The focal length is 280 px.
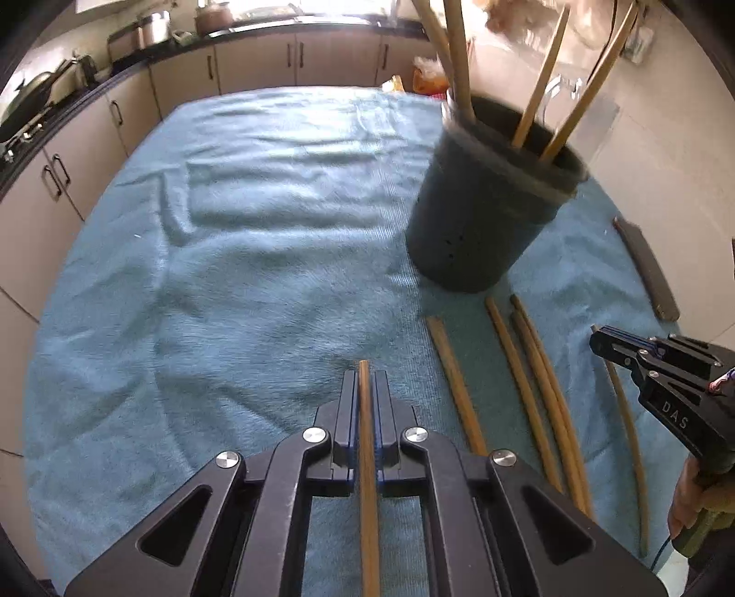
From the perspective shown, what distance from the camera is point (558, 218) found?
0.787 ft

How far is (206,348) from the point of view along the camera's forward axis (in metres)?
0.134

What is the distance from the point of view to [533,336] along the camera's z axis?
16.0cm

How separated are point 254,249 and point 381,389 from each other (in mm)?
121

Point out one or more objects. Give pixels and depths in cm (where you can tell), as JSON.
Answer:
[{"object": "single wooden chopstick", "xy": [368, 459]}, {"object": "blue towel", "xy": [257, 257], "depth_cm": 16.6}]

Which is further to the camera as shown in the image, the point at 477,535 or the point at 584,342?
the point at 584,342

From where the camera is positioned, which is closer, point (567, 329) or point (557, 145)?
point (557, 145)

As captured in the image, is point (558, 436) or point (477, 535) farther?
point (558, 436)

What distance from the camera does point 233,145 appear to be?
0.230 meters

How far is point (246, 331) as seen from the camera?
0.466ft

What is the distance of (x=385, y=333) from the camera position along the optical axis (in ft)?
0.502

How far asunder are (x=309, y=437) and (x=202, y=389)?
0.272 ft

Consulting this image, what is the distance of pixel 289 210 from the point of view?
190 mm

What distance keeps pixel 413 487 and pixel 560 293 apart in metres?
0.198

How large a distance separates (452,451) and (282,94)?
0.446 m

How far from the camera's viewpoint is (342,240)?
0.181 m

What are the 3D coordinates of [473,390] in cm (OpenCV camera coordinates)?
(6.0, 4.6, 14.3)

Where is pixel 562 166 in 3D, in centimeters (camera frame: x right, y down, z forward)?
(11.2, -7.9, 11.7)
